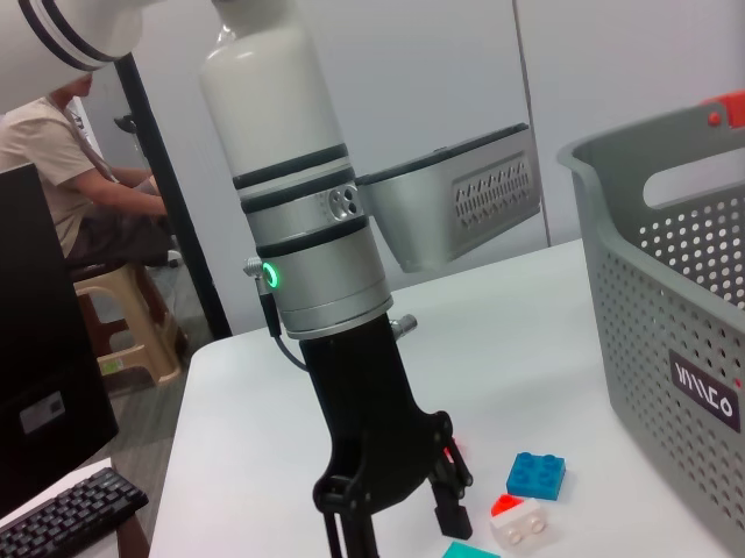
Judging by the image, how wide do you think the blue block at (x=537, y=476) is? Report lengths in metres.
0.032
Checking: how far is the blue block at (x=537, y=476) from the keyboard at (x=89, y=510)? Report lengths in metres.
0.617
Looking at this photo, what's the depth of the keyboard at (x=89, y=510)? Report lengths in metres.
0.852
